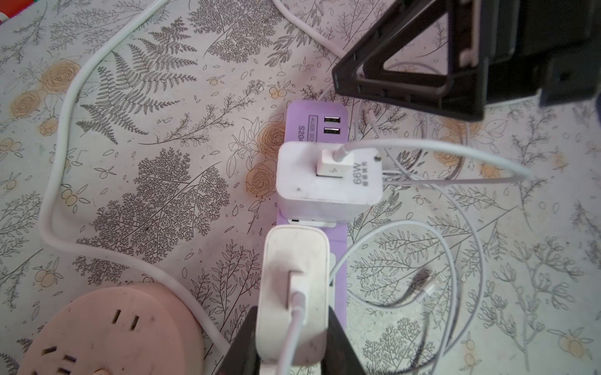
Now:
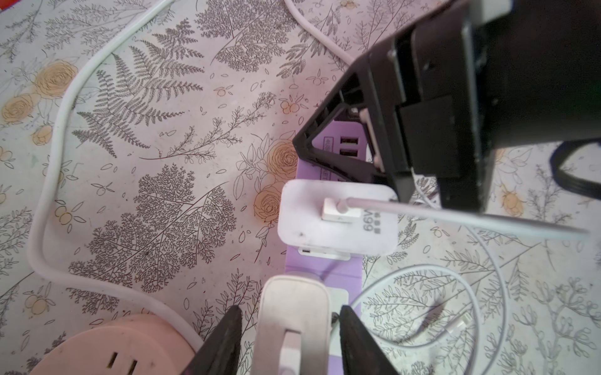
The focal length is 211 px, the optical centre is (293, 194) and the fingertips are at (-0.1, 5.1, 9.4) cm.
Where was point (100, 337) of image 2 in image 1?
[104, 297]
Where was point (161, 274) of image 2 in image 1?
[160, 247]
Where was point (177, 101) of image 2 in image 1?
[172, 91]
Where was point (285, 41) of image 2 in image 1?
[272, 33]
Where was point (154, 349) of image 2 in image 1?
[155, 306]
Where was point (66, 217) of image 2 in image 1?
[71, 199]
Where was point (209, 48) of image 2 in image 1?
[202, 43]
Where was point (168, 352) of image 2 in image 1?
[168, 310]
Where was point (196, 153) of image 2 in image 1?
[191, 137]
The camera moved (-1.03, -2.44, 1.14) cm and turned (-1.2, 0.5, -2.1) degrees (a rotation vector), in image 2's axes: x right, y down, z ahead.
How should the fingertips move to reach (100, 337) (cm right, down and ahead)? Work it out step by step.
In image 1: (104, 297)
Lens distortion: small
Corrected for the turn = (104, 297) rotated by (1.2, -0.5, 2.1) degrees = (99, 285)
Parallax in y = 285 - 337 = -52 px
Pixels from centre = 285 - 194 = 91 px
Depth = (focal length · move down - pixels from centre · move ahead) / parallax = (211 · (-2.44) - 91 · 1.14) / (-52) = (-514.84 - 103.74) / (-52) = -618.58 / (-52) = 11.9 cm
Right of the camera ≈ -10.9 cm
Down from the camera ≈ 7.6 cm
Offset = (right, down, depth) - fingertips = (-10.9, 7.6, 11.9) - (-0.1, 5.1, 9.4) = (-10.8, 2.5, 2.5) cm
Would the fingertips close on that exact spot? no
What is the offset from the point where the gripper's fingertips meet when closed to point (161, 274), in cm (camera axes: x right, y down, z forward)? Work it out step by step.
In image 1: (160, 247)
Lens distortion: small
Corrected for the turn = (160, 247) rotated by (1.2, -0.5, 2.1) degrees = (156, 238)
Parallax in y = 238 - 274 = -36 px
Pixels from centre = 238 - 194 = 44 px
Depth = (focal length · move down - pixels from centre · move ahead) / parallax = (211 · (-2.44) - 44 · 1.14) / (-36) = (-514.84 - 50.16) / (-36) = -565 / (-36) = 15.7 cm
Right of the camera ≈ -9.8 cm
Down from the camera ≈ 5.5 cm
Offset = (right, down, depth) - fingertips = (-9.8, 5.5, 15.7) - (-0.1, 5.1, 9.4) = (-9.7, 0.4, 6.3) cm
Would the fingertips close on that exact spot? no
